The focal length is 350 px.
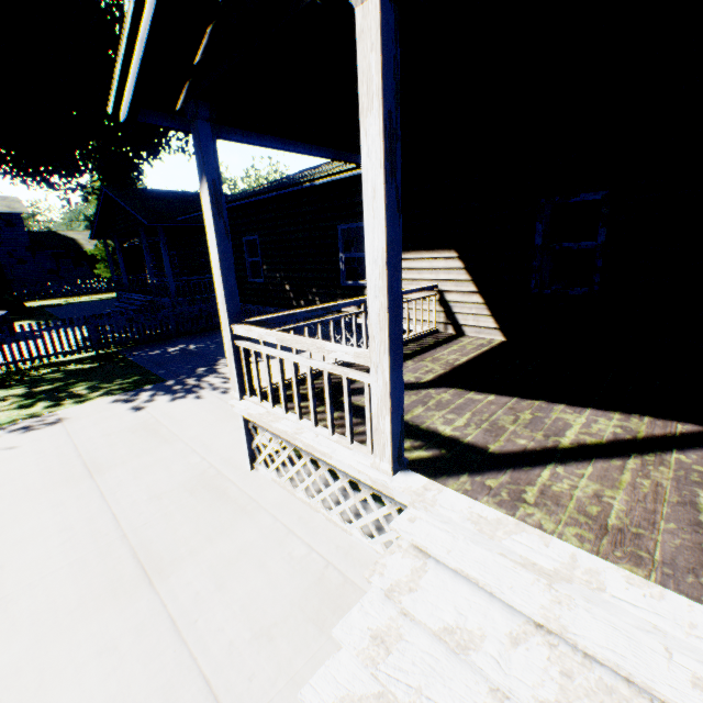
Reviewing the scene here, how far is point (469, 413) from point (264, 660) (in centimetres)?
296

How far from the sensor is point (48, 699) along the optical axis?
245 cm

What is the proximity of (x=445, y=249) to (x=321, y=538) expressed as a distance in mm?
6062

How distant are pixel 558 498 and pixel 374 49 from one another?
3.33m

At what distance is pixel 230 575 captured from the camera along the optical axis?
3.32 m

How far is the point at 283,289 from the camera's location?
466 inches

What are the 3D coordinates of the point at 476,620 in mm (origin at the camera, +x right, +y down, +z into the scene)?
(727, 1567, 2051)

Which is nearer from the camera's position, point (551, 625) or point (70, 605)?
point (551, 625)

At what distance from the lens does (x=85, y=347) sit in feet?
37.9

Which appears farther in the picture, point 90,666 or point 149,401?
point 149,401

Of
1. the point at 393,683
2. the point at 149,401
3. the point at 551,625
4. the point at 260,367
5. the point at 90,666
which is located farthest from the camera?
the point at 260,367

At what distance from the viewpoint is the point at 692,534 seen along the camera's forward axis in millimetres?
2295

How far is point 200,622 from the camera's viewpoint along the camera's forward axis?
9.54 feet

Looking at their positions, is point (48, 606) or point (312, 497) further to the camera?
point (312, 497)

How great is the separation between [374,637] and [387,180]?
2.91 meters

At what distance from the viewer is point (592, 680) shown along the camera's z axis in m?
1.74

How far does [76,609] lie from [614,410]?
5690 millimetres

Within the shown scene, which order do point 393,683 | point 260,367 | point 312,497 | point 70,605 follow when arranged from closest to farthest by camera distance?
point 393,683 → point 70,605 → point 312,497 → point 260,367

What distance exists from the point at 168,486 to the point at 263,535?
5.76ft

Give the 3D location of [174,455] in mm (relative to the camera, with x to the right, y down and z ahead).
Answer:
(-2732, 1599, 5414)

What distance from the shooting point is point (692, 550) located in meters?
2.18

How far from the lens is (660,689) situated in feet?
5.03

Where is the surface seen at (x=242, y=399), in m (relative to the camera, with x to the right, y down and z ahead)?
(-1.44, 0.63, 4.62)
